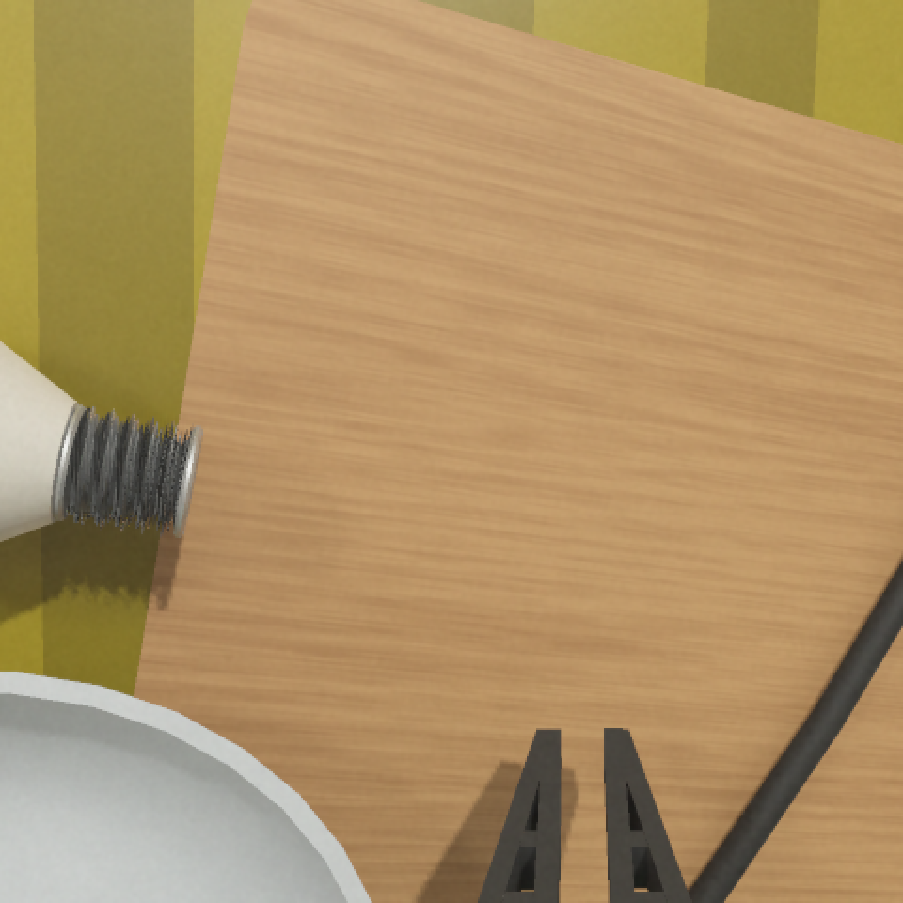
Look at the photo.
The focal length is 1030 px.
Operator: fingertips to the point at (296, 303), full move in tool frame pls
Robot: 1.8in left, 2.8in up and 0.9in forward from the fingertips.
